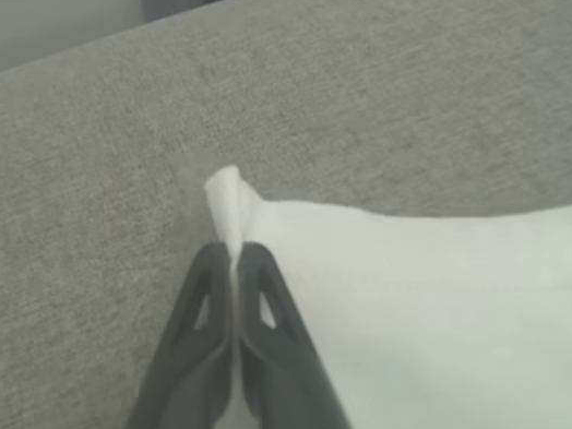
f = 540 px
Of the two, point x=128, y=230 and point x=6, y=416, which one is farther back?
Point x=128, y=230.
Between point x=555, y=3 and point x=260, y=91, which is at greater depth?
Point x=555, y=3.
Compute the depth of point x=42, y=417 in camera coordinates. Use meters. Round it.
0.10m.
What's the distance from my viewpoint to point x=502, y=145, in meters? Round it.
0.14m.
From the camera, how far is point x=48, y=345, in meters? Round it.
0.11m.
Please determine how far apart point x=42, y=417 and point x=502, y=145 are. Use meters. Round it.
0.12m.
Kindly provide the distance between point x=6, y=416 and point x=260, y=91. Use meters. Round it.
0.10m.
